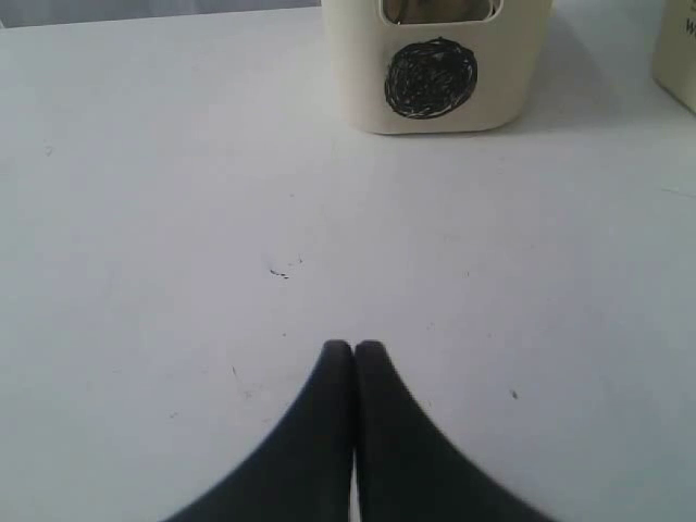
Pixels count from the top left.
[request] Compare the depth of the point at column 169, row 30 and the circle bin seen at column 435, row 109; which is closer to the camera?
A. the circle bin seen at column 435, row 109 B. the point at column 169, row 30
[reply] A
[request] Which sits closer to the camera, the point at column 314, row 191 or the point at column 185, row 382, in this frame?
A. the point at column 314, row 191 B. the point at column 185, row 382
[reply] B
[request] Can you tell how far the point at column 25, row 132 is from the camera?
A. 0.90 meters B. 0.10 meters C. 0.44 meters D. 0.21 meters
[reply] C
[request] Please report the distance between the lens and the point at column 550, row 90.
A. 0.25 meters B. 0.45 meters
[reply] B
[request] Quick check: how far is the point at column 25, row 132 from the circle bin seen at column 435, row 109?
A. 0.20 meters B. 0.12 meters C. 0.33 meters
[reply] C
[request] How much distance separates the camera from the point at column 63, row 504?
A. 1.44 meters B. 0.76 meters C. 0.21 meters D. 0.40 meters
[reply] C
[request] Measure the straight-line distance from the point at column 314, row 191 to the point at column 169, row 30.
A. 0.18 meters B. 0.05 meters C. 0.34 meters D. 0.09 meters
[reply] C
